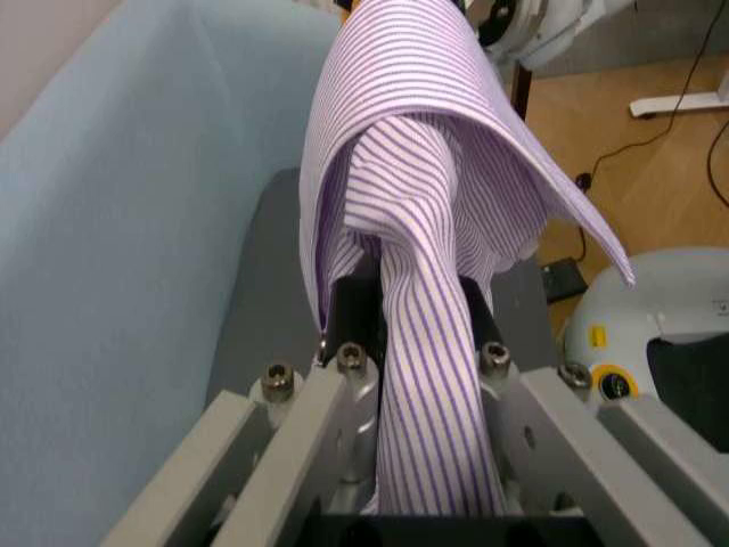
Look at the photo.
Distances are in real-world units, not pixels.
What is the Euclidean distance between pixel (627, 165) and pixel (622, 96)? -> 288 millimetres
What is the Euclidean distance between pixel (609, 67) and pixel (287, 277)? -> 1498 millimetres
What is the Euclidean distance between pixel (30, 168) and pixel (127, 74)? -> 186 millimetres
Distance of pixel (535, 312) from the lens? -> 627 millimetres
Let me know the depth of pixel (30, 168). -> 465 millimetres
